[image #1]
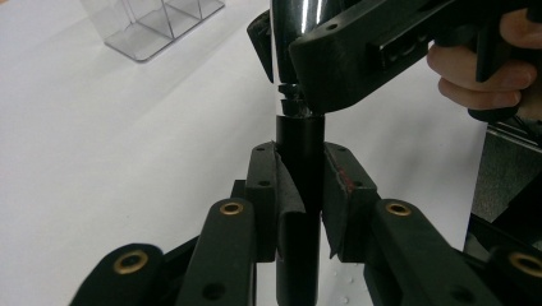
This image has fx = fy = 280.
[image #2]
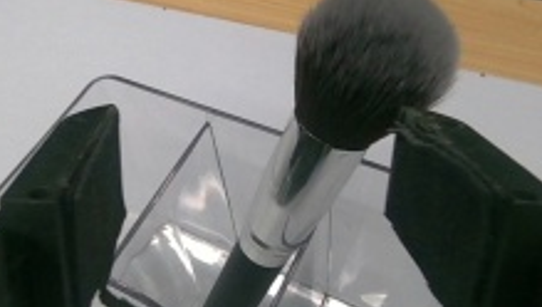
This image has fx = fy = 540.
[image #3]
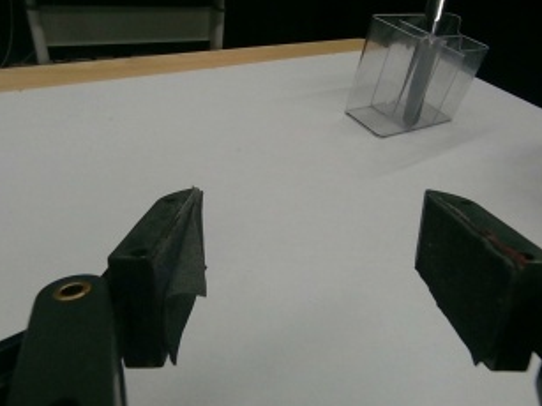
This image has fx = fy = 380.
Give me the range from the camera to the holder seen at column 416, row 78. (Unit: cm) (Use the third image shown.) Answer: About 35.2 cm.
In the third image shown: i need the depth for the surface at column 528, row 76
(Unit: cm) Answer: Depth: 68.4 cm.
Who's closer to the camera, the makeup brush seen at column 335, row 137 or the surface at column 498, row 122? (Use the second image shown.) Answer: The makeup brush seen at column 335, row 137.
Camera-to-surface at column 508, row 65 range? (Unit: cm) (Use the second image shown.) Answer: About 33.4 cm.
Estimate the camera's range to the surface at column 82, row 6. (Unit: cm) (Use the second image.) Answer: Roughly 36.4 cm.
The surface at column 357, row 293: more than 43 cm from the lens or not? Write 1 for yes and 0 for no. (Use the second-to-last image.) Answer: 0
